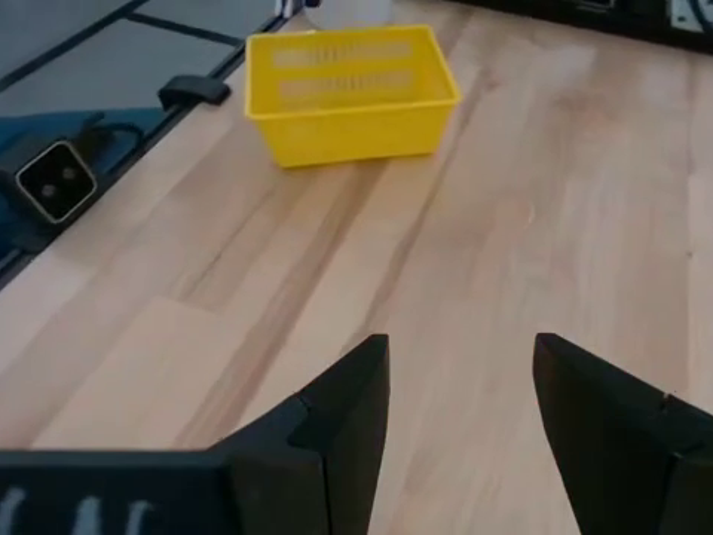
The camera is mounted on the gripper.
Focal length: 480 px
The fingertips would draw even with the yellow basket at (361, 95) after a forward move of 0.37 meters.
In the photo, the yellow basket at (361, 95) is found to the left of the gripper.
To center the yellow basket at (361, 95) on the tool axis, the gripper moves 0.06 meters to the left and 0.05 meters up.
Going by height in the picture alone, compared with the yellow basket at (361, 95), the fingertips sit lower.
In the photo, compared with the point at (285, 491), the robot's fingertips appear higher.
